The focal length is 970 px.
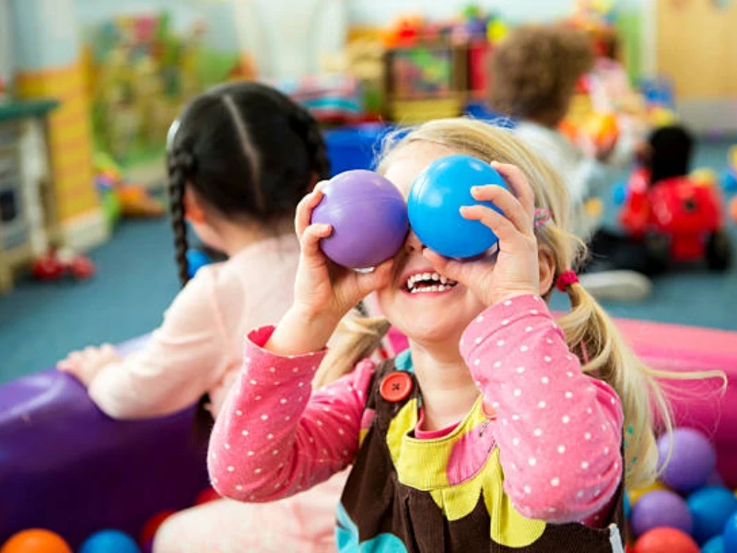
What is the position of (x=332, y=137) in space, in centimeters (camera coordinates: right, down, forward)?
(-12, -45, 316)

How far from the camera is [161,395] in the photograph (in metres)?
1.20

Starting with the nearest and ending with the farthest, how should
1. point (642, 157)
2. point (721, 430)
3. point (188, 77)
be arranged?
point (721, 430)
point (642, 157)
point (188, 77)

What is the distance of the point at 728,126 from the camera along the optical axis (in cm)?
534

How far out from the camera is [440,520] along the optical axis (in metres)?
0.79

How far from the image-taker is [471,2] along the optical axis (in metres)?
5.54

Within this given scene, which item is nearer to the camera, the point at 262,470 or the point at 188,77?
the point at 262,470

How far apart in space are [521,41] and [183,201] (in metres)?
1.68

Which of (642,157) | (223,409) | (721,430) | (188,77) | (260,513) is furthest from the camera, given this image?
(188,77)

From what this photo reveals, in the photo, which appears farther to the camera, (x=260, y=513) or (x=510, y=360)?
(x=260, y=513)

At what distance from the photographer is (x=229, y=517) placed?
1.15 meters

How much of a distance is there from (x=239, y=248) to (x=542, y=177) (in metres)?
0.51

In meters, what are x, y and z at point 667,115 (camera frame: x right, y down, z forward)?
(1.40, -0.75, 4.52)

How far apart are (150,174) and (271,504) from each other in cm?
353

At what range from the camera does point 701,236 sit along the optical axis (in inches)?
111

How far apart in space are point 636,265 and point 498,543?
2036 mm

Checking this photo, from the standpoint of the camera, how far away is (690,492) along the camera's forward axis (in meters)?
1.35

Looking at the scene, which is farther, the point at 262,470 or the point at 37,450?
the point at 37,450

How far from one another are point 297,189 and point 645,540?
61 centimetres

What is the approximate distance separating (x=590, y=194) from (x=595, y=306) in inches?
72.9

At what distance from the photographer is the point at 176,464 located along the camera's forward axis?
1.42 meters

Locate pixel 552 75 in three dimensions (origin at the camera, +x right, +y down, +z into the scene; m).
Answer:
(0.49, -0.54, 2.57)

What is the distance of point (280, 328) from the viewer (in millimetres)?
761
